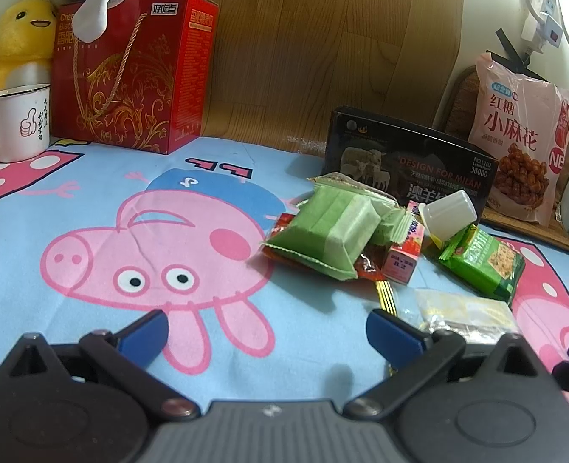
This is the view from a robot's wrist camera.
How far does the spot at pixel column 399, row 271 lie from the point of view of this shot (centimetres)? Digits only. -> 21.3
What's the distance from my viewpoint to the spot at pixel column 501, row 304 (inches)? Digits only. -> 6.6
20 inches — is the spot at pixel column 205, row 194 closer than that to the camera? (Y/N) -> Y.
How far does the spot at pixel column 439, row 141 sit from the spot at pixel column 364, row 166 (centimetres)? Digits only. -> 8.9
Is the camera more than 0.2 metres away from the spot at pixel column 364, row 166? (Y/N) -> Y.
